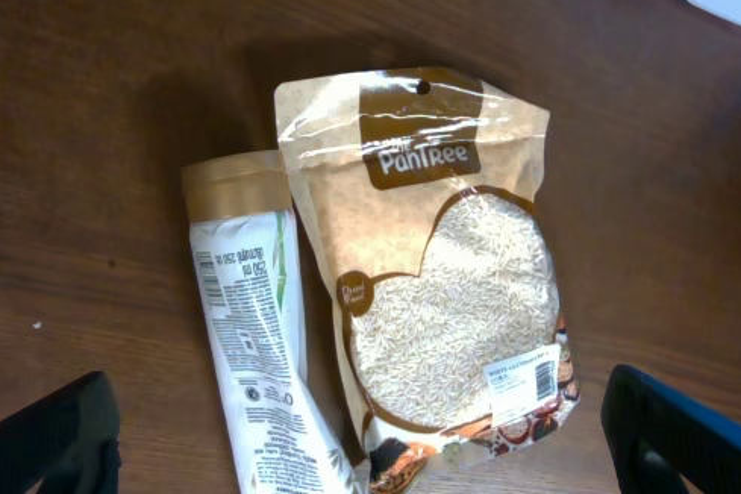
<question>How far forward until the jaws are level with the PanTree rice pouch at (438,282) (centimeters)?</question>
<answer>Something like 16.1 centimeters.</answer>
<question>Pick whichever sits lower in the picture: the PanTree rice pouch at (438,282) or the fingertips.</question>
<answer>In the picture, the fingertips appear lower than the PanTree rice pouch at (438,282).</answer>
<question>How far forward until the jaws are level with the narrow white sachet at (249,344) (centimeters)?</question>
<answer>Something like 10.1 centimeters.</answer>
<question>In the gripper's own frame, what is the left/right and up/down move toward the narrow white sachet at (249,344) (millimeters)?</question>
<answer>It's 50 millimeters left and 72 millimeters down.</answer>
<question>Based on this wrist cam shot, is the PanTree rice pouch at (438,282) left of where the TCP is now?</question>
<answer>Nope</answer>
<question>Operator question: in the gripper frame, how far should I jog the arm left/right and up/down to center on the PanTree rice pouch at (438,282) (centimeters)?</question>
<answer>Go 4.2 centimeters right and 7.8 centimeters down.</answer>
